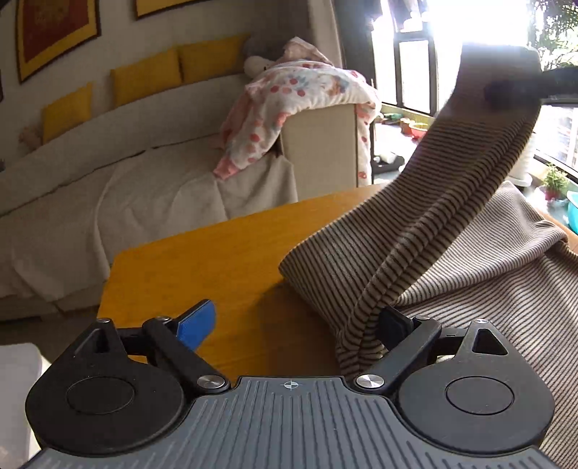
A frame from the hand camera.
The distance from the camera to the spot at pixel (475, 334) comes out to 7 cm.
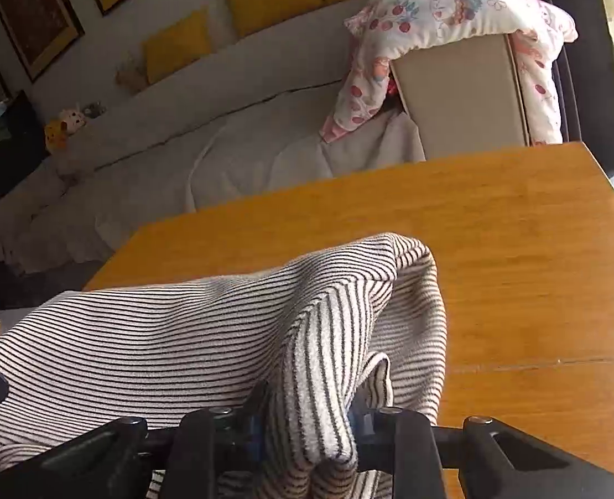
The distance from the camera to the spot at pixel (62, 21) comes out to 186 cm.
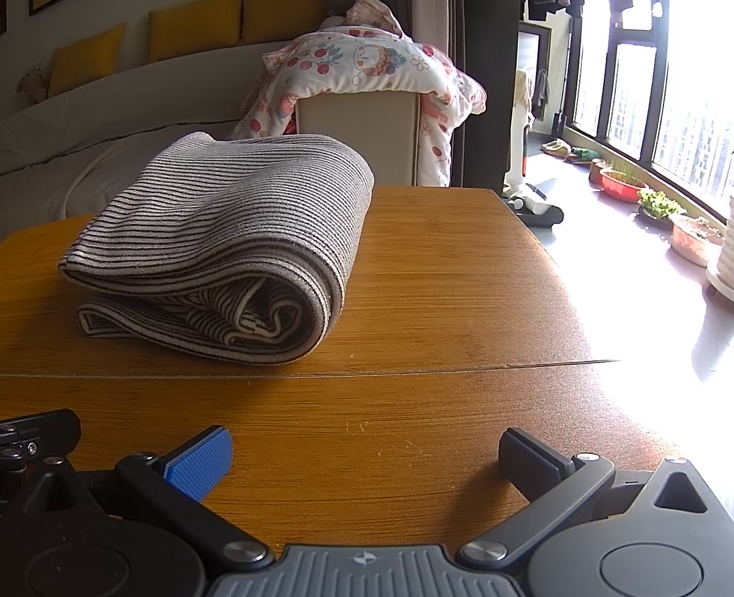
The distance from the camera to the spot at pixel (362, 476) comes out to 14 cm.
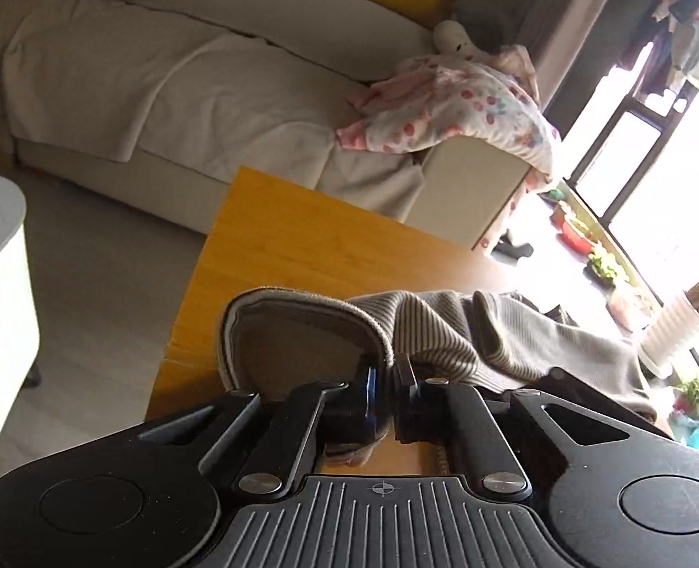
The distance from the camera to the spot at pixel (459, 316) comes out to 35 cm.
